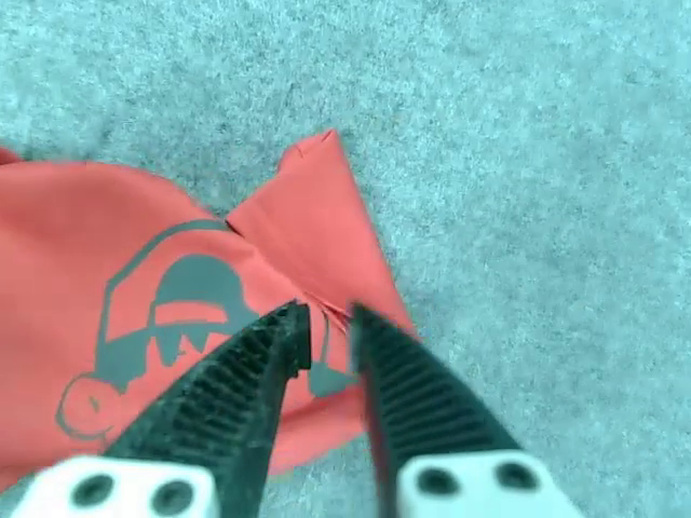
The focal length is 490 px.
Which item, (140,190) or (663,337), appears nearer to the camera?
(140,190)

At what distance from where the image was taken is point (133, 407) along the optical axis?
242 millimetres

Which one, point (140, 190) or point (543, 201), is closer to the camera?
point (140, 190)

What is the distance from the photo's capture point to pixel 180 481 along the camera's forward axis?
74mm

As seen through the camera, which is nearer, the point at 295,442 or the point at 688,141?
the point at 295,442

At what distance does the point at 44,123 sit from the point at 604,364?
348 mm

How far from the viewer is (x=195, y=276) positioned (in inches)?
9.56

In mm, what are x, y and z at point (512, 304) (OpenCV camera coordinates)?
(104, 31, 296)

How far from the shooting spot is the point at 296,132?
26.9cm

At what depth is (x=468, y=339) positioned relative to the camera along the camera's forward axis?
29.2cm

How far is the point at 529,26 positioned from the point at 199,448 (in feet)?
0.984

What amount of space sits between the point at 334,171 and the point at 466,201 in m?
0.084

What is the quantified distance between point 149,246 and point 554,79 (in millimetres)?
250

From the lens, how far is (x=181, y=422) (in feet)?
0.293

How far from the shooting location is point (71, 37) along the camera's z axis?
0.813 ft

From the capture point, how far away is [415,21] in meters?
0.280

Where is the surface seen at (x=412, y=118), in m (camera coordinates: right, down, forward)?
(0.042, -0.077, 0.281)

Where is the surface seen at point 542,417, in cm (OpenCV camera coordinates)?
(12.5, 10.1, 30.4)

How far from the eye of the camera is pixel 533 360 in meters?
0.301

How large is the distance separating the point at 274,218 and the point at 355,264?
49 mm

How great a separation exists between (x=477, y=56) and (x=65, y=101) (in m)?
0.225
